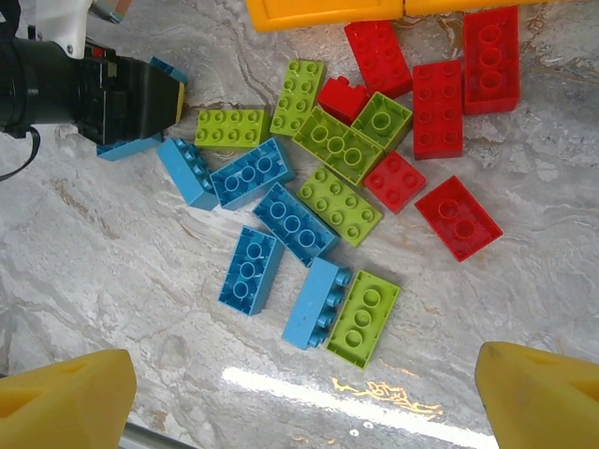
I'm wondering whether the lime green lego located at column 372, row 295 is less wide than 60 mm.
Yes.
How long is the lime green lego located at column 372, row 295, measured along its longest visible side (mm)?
63
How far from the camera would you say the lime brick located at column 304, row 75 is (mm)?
298
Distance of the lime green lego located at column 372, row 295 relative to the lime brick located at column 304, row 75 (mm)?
183
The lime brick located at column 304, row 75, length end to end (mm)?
62
